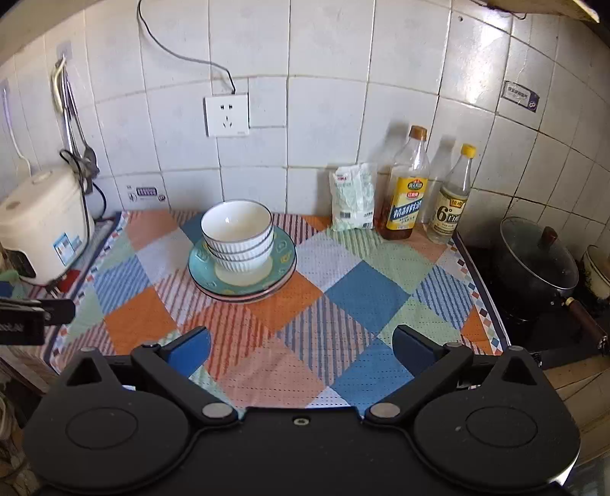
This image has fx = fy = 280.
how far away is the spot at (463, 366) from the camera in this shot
7.4 centimeters.
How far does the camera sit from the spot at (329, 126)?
51.1 centimeters.
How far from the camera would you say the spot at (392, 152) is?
54.2 centimeters.
